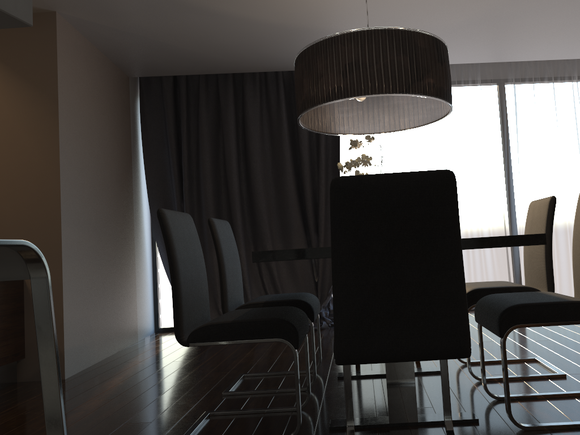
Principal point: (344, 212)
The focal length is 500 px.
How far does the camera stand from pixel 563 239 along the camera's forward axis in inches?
212

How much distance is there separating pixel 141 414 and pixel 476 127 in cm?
427

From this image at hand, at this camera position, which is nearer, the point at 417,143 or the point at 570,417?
the point at 570,417

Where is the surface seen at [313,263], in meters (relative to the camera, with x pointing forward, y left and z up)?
(5.17, 0.33, -0.52)

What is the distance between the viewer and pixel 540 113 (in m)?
5.48

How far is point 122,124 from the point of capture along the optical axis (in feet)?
14.9

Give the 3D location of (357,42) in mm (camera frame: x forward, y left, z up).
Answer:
(2218, -56, 756)

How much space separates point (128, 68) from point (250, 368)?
2.99 m

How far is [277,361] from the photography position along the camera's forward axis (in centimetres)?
341

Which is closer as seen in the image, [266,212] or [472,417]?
[472,417]

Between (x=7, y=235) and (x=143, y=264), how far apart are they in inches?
62.0

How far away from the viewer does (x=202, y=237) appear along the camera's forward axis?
4.90 m

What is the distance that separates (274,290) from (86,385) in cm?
209

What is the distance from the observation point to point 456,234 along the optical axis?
4.85ft

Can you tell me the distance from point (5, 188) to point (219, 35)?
6.25ft

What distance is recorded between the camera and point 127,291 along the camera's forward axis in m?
4.43

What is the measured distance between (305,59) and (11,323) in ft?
8.37

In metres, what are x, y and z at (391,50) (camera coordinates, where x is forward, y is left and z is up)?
(2.21, -0.21, 0.72)

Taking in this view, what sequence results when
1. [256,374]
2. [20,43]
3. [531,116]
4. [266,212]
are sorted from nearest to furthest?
1. [256,374]
2. [20,43]
3. [266,212]
4. [531,116]

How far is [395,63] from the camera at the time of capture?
222 centimetres

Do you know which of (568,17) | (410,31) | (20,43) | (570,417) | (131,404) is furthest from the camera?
(568,17)

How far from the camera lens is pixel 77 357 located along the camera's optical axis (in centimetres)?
346
